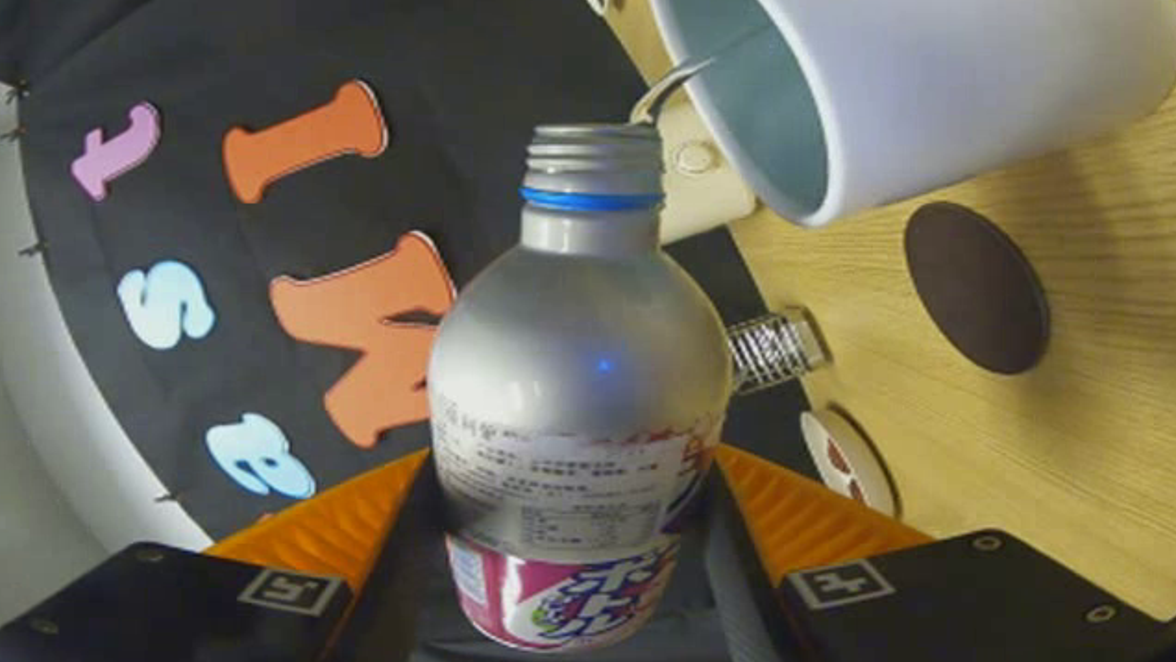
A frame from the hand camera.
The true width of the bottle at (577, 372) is 57 millimeters.
